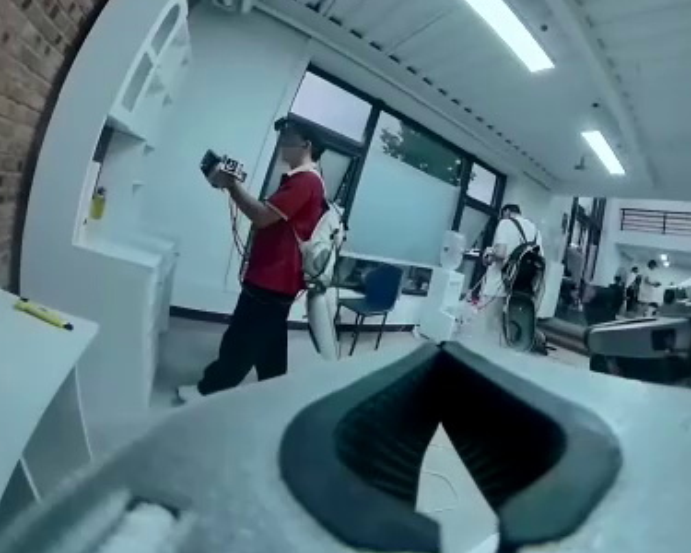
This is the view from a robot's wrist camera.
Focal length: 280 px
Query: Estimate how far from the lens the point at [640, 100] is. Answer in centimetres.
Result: 116.2 centimetres
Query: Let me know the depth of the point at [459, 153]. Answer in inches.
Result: 134.9 inches
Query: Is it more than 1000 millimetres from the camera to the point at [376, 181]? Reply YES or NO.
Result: YES
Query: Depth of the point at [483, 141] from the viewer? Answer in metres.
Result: 3.019 metres
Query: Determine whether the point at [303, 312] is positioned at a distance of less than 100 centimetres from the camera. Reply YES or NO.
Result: NO
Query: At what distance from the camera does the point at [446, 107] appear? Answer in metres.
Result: 2.698 metres
